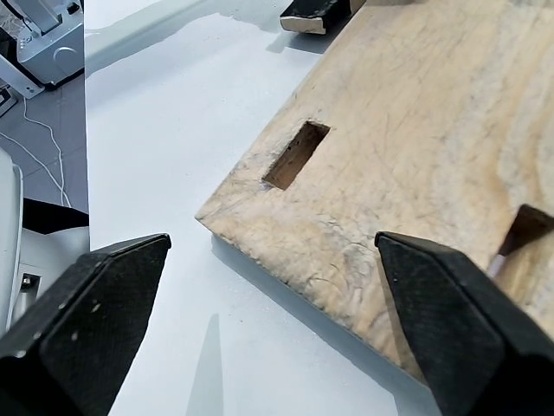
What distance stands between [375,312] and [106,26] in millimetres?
372

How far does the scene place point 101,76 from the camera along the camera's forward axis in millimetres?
242

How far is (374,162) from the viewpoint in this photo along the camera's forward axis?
11.3 cm

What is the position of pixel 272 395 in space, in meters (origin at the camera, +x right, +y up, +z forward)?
(-0.001, -0.071, 0.109)

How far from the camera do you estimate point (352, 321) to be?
9.2 cm

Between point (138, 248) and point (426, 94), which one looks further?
point (426, 94)

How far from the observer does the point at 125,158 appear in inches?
7.51

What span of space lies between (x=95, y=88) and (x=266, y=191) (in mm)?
222

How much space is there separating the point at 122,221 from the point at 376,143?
156 mm

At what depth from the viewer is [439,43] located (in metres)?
0.128

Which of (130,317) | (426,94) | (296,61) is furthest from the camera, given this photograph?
(296,61)

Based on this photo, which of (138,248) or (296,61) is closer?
(138,248)

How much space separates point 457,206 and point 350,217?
38mm

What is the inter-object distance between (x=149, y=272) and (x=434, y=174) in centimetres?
11.1

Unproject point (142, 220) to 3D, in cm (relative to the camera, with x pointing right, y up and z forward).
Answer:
(-8.3, 0.2, 16.5)

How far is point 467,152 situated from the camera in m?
0.104

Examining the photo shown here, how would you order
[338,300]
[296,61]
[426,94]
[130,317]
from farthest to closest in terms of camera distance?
[296,61] > [426,94] > [338,300] > [130,317]

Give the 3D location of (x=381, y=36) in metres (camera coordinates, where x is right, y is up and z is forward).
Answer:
(0.057, 0.100, 0.141)

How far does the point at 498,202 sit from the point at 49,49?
6.342 feet

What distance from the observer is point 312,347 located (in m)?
0.112

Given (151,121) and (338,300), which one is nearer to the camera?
(338,300)

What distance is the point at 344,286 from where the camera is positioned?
97 mm

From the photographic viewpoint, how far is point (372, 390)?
3.96 inches
